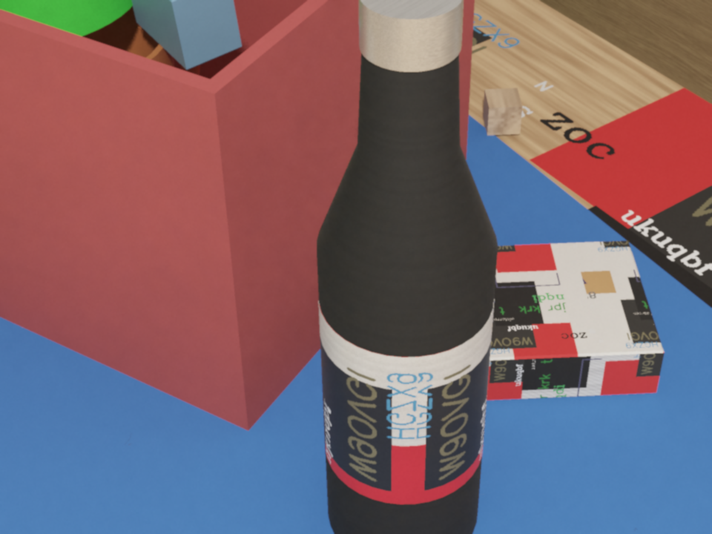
The actual distance between the bottle located at x=406, y=289 and the cube located at x=502, y=111 is close to 318 millimeters.
The box located at x=571, y=323 sits deeper in the scene than the point at x=270, y=61, by 96 millimeters.
From the lens, the cube located at x=502, y=111 is about 704 millimeters away.
The camera sees the point at x=216, y=288 at a depth of 506 millimeters.
Relative to the camera, the bottle located at x=406, y=289 sits at a depth of 406 millimeters.
The point at x=296, y=312 is at a depth of 555 millimeters.
In this photo, of the point at x=81, y=157 and the point at x=403, y=167, the one closer to the camera is the point at x=403, y=167.
The camera sees the point at x=124, y=172 at a depth of 493 millimeters.
